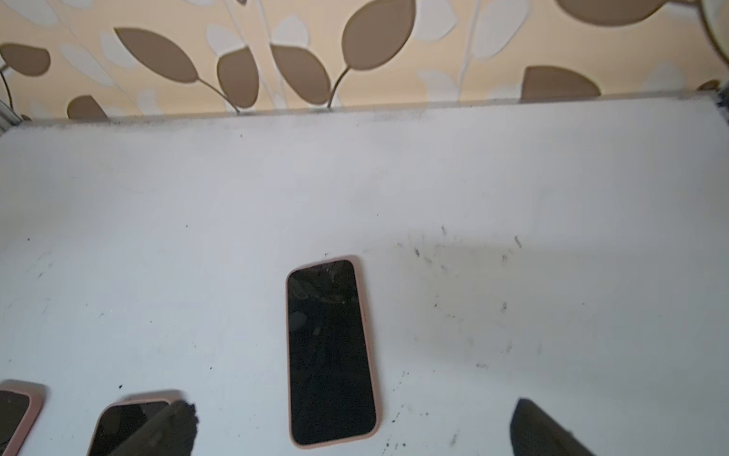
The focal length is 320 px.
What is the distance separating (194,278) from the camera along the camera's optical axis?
34.8 centimetres

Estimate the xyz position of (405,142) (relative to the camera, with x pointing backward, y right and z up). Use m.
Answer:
(-0.417, 0.053, 0.102)

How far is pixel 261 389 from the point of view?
0.28m

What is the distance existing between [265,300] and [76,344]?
0.21 meters

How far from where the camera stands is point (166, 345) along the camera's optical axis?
1.013 ft

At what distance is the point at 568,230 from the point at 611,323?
87 millimetres

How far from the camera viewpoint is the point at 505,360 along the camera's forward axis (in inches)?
10.40

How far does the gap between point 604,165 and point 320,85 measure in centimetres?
37.3

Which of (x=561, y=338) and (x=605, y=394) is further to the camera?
(x=561, y=338)

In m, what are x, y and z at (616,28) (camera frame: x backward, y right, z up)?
(-0.377, 0.282, 0.211)

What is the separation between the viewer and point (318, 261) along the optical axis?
33.9 centimetres

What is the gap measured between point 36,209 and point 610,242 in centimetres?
73.2

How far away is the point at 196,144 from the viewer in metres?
0.48

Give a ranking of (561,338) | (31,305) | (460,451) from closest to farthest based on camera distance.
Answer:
1. (460,451)
2. (561,338)
3. (31,305)

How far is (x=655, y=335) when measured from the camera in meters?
0.26

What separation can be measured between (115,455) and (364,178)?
34.8 cm

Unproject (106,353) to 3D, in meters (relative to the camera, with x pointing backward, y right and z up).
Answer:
(-0.313, -0.267, -0.122)

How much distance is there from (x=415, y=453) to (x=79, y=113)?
77.7cm

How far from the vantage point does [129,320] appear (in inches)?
13.00

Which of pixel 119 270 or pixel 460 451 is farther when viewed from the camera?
pixel 119 270

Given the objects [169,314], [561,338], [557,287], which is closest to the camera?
[561,338]

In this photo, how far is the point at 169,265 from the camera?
1.189 feet

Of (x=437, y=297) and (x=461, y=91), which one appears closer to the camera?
(x=437, y=297)
